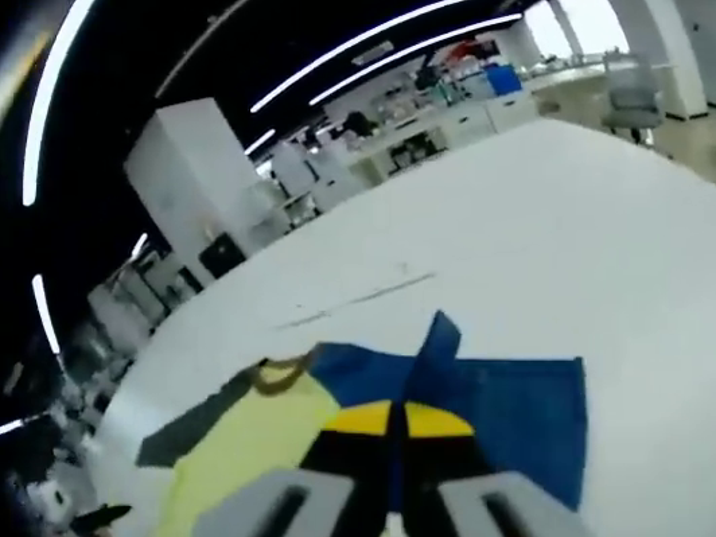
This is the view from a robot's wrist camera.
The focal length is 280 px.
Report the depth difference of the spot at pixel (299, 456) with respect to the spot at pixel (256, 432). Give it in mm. around -59mm
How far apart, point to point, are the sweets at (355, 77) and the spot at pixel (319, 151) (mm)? no sweets in this image
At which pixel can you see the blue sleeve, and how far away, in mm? (514, 409), 155mm
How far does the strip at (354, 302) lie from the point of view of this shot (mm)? around 414mm
